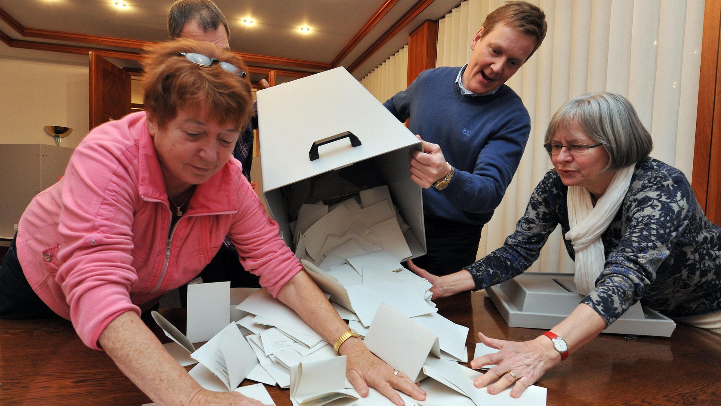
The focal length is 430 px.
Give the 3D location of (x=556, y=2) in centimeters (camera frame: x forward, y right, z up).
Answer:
(235, 108, 110)

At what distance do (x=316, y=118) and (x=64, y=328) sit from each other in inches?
31.0

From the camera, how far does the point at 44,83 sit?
17.5ft

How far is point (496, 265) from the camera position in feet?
4.24

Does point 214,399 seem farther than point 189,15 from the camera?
No

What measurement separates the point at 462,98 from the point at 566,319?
0.82 m

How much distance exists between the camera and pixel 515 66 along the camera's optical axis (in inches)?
54.0

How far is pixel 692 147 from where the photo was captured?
1623mm

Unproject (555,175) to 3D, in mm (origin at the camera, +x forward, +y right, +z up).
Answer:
(1293, 589, 84)

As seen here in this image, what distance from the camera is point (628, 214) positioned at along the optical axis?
1059 millimetres

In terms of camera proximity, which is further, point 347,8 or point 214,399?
point 347,8

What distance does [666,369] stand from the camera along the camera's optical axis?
0.92 m

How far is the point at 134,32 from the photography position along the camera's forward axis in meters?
4.55

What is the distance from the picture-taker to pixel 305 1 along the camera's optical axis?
3.64 metres

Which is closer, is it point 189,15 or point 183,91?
point 183,91

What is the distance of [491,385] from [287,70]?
530cm

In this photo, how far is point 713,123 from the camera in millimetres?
1520

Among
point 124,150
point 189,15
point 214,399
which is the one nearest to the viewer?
point 214,399

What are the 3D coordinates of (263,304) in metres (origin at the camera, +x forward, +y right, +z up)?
(1.02, -0.23, -0.24)

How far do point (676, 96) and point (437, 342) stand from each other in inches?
61.5

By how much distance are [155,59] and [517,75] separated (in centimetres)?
239

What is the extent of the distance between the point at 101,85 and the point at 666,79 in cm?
494

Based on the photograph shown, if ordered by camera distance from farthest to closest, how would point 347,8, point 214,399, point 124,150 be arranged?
point 347,8 → point 124,150 → point 214,399
